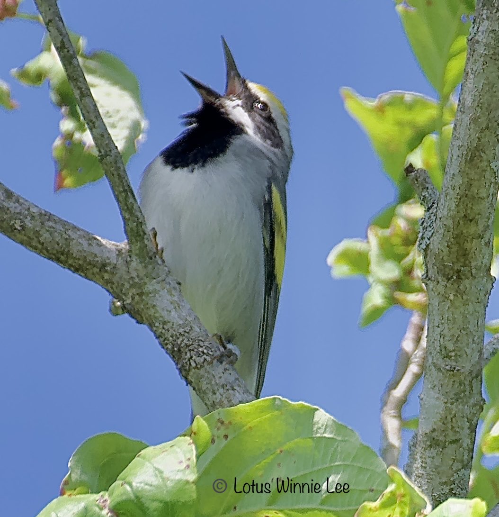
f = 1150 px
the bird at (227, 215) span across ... 0.043 m
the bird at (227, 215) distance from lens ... 0.343 m
